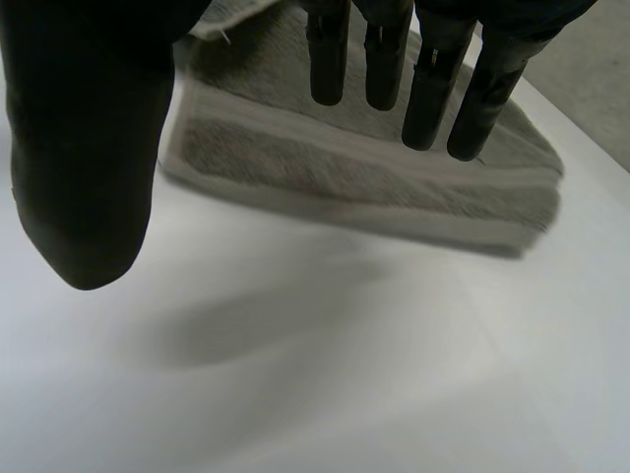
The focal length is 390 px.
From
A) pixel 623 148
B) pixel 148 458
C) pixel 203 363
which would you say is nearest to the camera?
pixel 148 458

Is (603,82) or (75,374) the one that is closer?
(75,374)

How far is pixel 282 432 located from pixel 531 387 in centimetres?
15.2

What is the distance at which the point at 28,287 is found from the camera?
0.575 ft

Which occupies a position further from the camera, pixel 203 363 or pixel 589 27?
pixel 589 27

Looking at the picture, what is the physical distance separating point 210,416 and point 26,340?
3.33 inches

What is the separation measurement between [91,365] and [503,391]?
211mm

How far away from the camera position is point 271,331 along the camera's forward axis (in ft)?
0.64

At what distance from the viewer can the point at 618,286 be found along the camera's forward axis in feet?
1.14

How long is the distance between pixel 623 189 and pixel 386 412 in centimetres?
56.5

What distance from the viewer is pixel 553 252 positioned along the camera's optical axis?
0.33 meters

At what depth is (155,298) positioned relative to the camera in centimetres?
18.7

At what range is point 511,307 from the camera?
25.8 cm

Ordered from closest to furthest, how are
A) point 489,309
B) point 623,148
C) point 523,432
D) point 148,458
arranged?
1. point 148,458
2. point 523,432
3. point 489,309
4. point 623,148

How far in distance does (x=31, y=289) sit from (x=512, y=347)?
26.3 centimetres

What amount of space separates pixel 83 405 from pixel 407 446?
14.3 cm

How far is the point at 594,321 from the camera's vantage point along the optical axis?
0.945 ft

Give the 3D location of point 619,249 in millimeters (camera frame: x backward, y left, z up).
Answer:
(-406, -326, -17)

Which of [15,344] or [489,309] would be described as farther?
[489,309]

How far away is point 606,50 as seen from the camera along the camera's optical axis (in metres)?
0.63

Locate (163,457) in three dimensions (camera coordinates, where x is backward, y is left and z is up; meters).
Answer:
(-0.151, 0.058, -0.088)

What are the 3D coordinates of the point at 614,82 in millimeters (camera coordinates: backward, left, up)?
(-625, -493, 245)

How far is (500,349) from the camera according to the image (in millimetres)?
233
